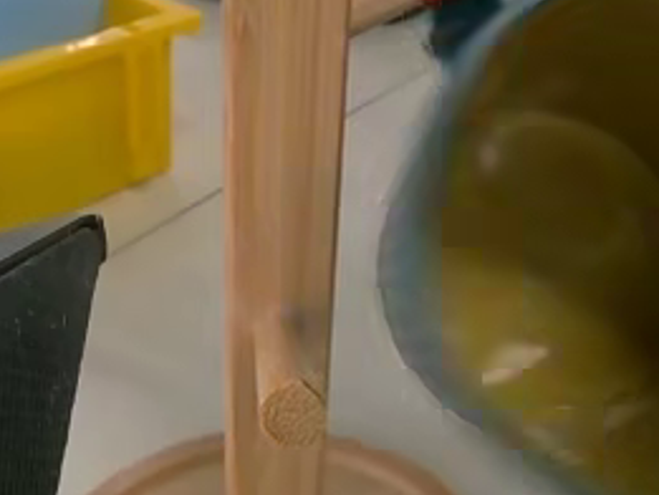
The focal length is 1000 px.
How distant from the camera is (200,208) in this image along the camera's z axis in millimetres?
422

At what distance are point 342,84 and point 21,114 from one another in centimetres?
23.7

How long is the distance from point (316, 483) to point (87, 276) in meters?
0.128

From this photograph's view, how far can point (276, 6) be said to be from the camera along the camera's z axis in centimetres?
15.1

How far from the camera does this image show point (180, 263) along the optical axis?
15.31 inches

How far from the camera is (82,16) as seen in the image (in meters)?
0.407

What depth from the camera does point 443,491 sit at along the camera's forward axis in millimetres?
282

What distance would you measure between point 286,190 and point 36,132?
0.768 ft

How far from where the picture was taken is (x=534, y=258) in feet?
0.575

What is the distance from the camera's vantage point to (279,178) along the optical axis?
0.168 meters

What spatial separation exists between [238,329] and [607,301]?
0.219 ft

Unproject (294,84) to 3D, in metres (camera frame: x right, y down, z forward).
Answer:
(-0.006, -0.026, 0.159)

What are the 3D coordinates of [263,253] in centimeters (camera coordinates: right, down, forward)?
(-1.1, 0.1, 17.7)

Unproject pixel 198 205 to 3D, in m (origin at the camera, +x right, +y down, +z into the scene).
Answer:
(-0.055, -0.018, 0.422)

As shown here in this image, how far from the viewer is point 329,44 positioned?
15.5 centimetres

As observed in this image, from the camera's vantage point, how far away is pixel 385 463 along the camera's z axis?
290 millimetres
